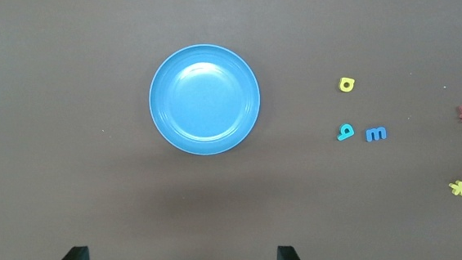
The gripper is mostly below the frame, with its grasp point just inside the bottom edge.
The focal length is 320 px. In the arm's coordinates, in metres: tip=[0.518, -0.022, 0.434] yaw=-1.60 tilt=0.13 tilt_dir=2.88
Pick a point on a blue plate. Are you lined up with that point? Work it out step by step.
Blue plate: pixel (204, 93)
Where the gripper would land: (206, 117)
Offset right in the picture: about -0.001 m
Offset up in the picture: about 0.043 m
Picture right, in the arm's axes = (cos(yaw), sin(yaw)) = (cos(-1.60), sin(-1.60)) = (-0.029, -1.000)
Picture up, in the arm's axes = (-sin(yaw), cos(yaw)) = (1.000, -0.029)
Move = offset right * picture right + offset up * picture up = -0.001 * (-0.029, -1.000) + 0.043 * (1.000, -0.029) = (0.043, 0.000) m
New position = tip + move = (0.518, -0.022) + (0.043, 0.000) = (0.561, -0.022) m
Distance to move = sqrt(0.043^2 + 0.000^2) = 0.043 m
Lined up (within 0.02 m)? 0.043 >= 0.02, so no
